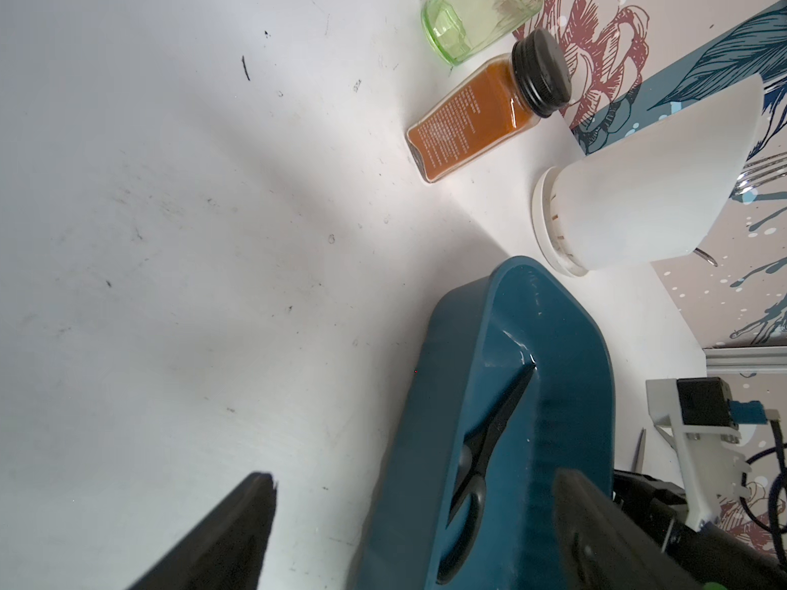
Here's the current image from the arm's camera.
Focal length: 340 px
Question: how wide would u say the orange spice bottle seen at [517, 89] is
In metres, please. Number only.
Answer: 0.042

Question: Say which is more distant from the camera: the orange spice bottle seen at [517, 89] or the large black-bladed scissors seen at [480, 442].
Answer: large black-bladed scissors

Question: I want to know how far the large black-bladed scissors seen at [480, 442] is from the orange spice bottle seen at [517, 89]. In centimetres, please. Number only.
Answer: 21.7

